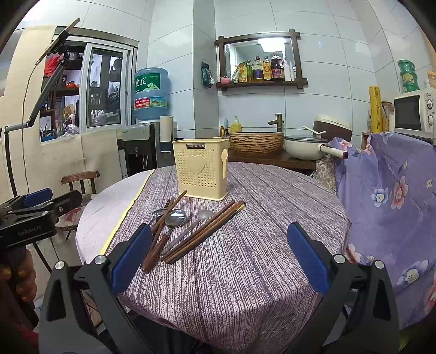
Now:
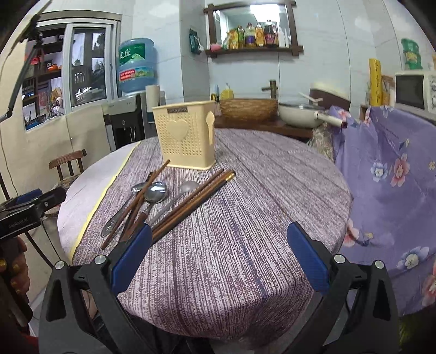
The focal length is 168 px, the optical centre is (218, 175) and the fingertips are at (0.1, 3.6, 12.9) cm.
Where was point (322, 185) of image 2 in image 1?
[322, 214]
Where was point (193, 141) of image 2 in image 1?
[208, 175]
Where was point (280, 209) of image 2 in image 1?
[284, 234]
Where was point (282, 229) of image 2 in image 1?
[286, 250]
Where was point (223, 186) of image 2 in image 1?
[235, 215]
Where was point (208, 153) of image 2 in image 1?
[221, 185]
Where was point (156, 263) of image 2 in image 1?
[180, 276]
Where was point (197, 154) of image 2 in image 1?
[212, 186]
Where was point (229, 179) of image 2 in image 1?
[240, 209]
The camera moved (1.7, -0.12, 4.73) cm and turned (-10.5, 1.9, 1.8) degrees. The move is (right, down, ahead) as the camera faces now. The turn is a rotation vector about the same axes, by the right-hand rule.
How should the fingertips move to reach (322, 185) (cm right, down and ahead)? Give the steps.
In image 1: (322, 214)
Lens distortion: too large to triangulate
Depth ≈ 29.4 cm
Right of the camera ≈ 21.2 cm
Down from the camera ≈ 2.0 cm
From the fingertips = (right, down, depth) - fingertips = (21.2, 2.0, 29.4) - (0.1, 3.6, 12.9) = (21.1, -1.6, 16.5) cm
Between the fingers? no
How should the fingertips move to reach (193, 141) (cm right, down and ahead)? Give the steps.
In image 1: (208, 175)
Lens distortion: small
Without the rotation = (208, 175) rotated by (10.5, -1.9, -1.8) degrees = (202, 144)
Disparity in x = 202 - 193 = 9 px, too small to triangulate
Depth ≈ 36.3 cm
Right of the camera ≈ -5.5 cm
Down from the camera ≈ -7.5 cm
From the fingertips = (right, down, depth) - fingertips = (-5.5, -7.5, 36.3) - (0.1, 3.6, 12.9) = (-5.6, -11.1, 23.4) cm
Between the fingers? no
